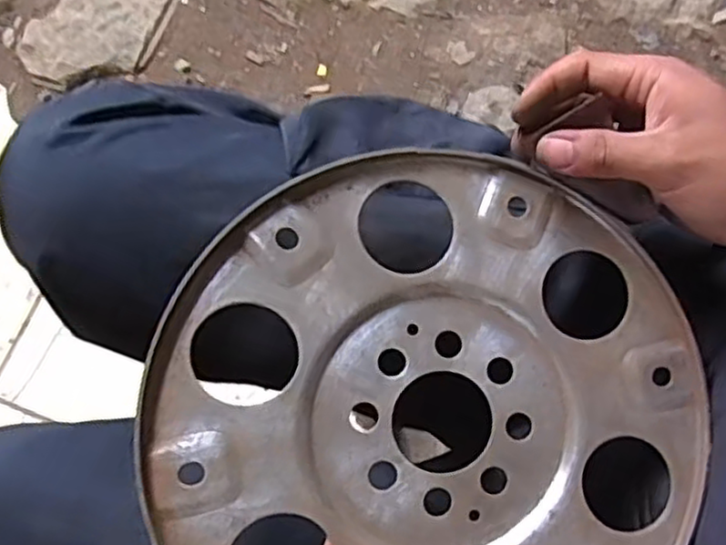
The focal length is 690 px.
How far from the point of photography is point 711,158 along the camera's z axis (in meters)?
0.300

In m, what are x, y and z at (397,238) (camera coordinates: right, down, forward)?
(0.022, -0.018, 0.392)

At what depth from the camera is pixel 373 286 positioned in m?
0.343

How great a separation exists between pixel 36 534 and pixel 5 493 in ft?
0.097

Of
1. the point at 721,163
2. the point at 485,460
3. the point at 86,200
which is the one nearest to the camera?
the point at 721,163

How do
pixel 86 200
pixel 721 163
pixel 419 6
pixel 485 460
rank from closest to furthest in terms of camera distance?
pixel 721 163
pixel 485 460
pixel 86 200
pixel 419 6

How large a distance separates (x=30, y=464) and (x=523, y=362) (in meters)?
0.262

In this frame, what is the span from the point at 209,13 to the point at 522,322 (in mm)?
880

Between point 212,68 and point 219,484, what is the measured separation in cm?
83.2

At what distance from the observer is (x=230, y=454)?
323 mm

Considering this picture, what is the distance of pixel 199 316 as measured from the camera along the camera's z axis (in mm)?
339

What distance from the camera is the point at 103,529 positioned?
36.2 centimetres

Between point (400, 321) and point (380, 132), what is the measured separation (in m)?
0.132

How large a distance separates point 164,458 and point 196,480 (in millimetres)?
17

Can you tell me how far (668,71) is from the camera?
321mm

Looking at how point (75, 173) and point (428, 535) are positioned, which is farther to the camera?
point (75, 173)

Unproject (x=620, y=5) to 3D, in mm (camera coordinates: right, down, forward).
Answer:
(357, -366, 930)

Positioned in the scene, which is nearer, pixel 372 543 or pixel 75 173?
pixel 372 543

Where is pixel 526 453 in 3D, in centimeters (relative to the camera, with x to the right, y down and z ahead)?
(8.1, 9.0, 32.8)

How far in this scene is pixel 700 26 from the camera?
89.3cm

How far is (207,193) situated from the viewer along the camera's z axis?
1.267ft

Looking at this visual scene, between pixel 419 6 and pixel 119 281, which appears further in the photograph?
pixel 419 6

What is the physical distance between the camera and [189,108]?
1.454 ft
